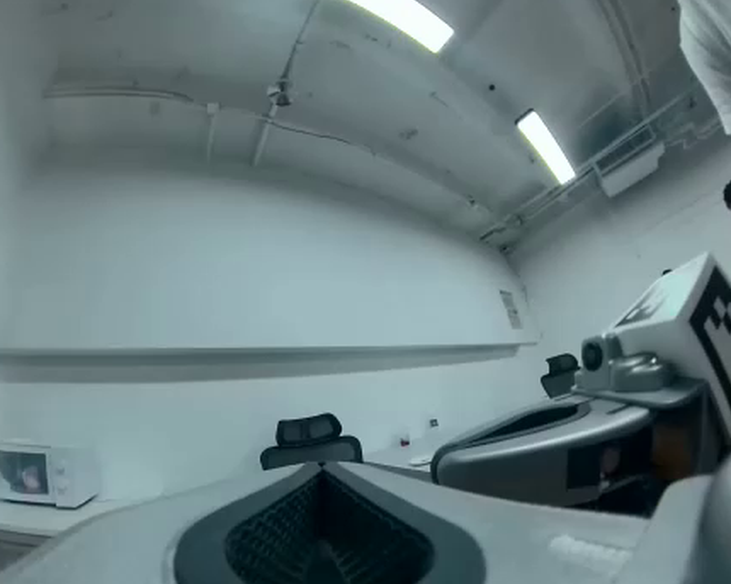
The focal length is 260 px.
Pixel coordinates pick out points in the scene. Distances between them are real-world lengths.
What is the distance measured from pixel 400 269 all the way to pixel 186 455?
221.6 cm

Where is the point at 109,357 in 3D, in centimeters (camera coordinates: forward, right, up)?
(94.9, -137.2, -30.3)

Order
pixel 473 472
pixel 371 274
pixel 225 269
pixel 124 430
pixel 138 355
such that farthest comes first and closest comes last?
pixel 371 274 > pixel 225 269 > pixel 138 355 > pixel 124 430 > pixel 473 472

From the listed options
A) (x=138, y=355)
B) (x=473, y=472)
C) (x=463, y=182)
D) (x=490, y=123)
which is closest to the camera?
(x=473, y=472)

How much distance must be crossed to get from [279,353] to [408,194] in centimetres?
235.7

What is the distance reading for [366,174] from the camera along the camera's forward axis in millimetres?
2587

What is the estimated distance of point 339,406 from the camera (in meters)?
1.596

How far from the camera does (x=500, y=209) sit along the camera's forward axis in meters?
3.807

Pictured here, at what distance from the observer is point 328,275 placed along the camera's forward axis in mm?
1905

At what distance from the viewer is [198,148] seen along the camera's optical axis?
1763 mm

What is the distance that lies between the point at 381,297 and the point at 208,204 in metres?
1.494

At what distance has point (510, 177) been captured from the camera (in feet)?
10.682

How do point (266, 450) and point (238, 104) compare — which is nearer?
point (266, 450)

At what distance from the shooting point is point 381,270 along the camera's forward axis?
228.0cm

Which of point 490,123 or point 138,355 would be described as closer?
point 138,355

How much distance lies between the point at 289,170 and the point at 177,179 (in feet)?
3.293

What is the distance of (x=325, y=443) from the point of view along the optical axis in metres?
1.175

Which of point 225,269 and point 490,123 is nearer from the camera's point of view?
point 225,269

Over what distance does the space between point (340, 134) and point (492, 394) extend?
3044 millimetres

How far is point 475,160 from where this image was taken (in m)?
2.922

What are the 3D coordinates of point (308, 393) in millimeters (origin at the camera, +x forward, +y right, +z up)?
(1525, -359, -647)

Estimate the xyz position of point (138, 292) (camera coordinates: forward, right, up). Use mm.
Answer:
(1078, -1213, 41)

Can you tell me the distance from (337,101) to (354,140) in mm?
369
